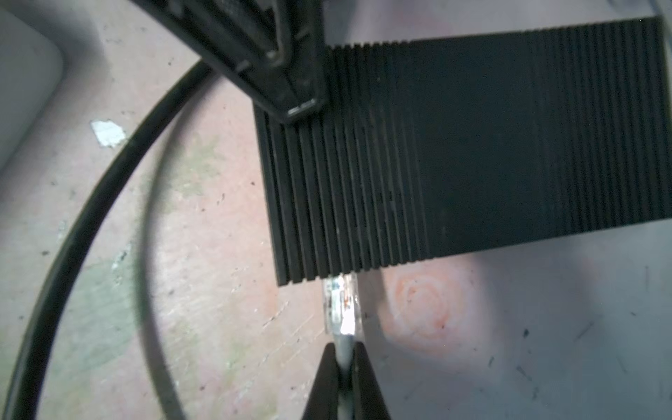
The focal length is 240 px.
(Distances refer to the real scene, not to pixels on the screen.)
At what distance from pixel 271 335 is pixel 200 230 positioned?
0.162 ft

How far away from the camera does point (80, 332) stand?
3.61 inches

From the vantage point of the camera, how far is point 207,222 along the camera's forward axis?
3.75 inches

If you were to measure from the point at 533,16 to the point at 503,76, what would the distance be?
0.053 m

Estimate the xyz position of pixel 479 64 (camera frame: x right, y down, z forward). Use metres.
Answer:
(0.048, -0.051, 0.083)

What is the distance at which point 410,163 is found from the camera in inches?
3.24

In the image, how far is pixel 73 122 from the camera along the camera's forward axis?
9.1 cm

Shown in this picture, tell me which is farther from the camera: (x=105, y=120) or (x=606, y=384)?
(x=606, y=384)

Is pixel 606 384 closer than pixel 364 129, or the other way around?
pixel 364 129

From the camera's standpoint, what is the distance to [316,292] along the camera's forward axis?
99 millimetres

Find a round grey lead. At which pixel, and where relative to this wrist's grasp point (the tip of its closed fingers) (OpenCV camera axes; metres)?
(344, 385), offset (0.002, 0.002, -0.014)

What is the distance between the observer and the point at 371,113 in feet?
0.265

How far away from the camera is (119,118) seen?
0.092m

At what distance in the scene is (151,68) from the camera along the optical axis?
0.093m

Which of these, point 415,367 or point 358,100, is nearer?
point 358,100

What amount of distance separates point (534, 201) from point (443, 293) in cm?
4.8

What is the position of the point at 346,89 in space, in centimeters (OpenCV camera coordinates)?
(0.2, -4.1, 8.0)

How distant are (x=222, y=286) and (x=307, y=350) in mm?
43
